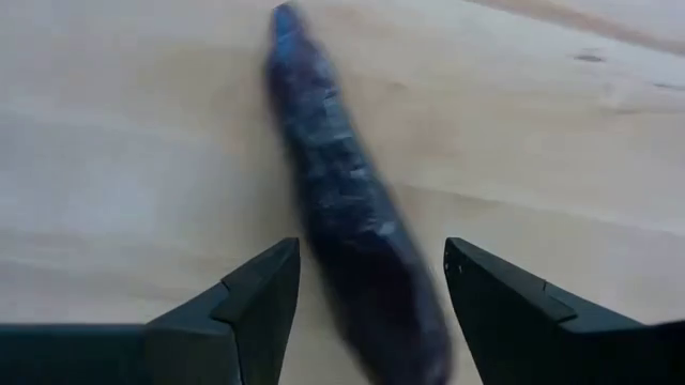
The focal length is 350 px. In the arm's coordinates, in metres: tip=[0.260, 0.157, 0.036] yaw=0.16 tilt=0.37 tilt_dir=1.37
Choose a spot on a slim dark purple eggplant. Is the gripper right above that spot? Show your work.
Slim dark purple eggplant: at (344, 203)
Spot straight below the gripper: (368, 249)
Offset right in the image: about -0.008 m
Offset up in the image: about 0.017 m
Image right, in the arm's axes = (cos(yaw), sin(yaw)) = (cos(0.16), sin(0.16)) = (0.987, 0.159)
Image up, in the arm's axes = (-sin(yaw), cos(yaw)) = (-0.159, 0.987)
Move = offset right * image right + offset up * image up = -0.008 * (0.987, 0.159) + 0.017 * (-0.159, 0.987) = (-0.011, 0.016) m
New position = tip + move = (0.260, 0.157) + (-0.011, 0.016) = (0.249, 0.173) m
Length of the move = sqrt((-0.011)^2 + 0.016^2) = 0.019 m
Lined up (within 0.02 m)? 0.019 < 0.02, so yes
